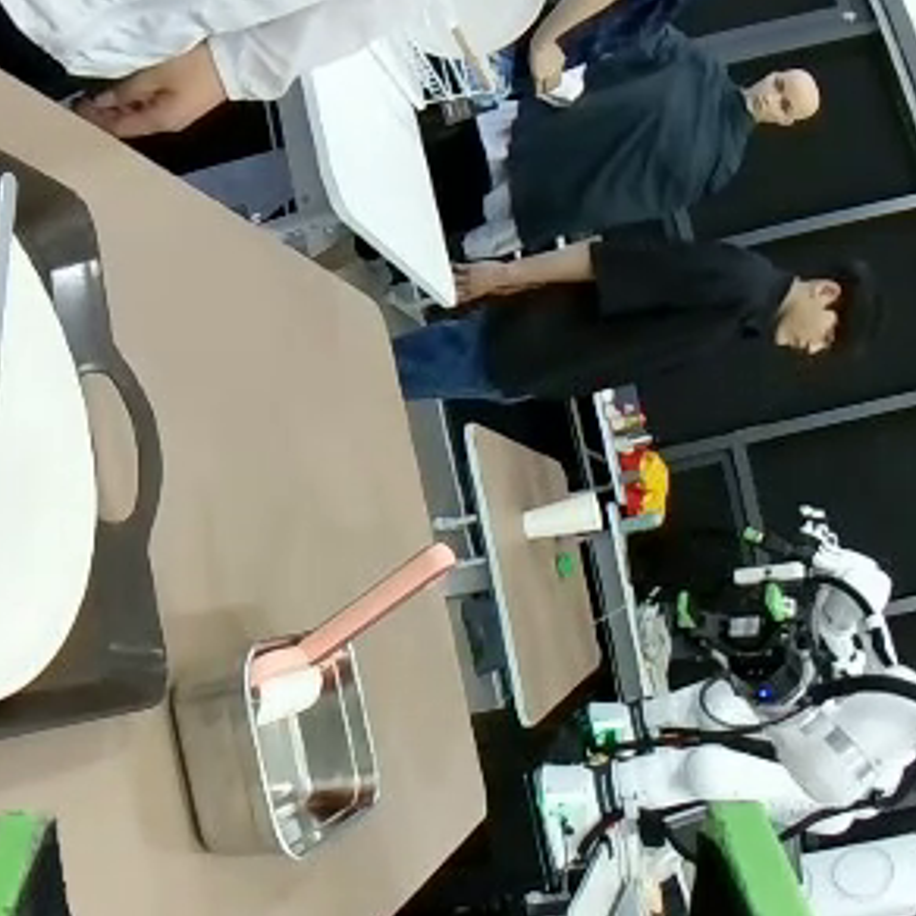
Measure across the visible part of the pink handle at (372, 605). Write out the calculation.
Actual size ≈ 10.8 cm
Edges: (305, 654), (450, 551)
Size in the image = √((450 - 305)² + (654 - 551)²) = 178 px
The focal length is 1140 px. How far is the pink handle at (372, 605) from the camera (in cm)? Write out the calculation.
Distance from the camera = focal length · actual size / size in the image = 1140 · 10.8 / 178 = 69.2 cm
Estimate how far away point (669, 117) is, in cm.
266.5
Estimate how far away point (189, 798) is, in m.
0.632
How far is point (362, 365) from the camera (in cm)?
114.5
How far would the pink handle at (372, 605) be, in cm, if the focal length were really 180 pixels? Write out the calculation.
Distance from the camera = focal length · actual size / size in the image = 180 · 10.8 / 178 = 10.9 cm
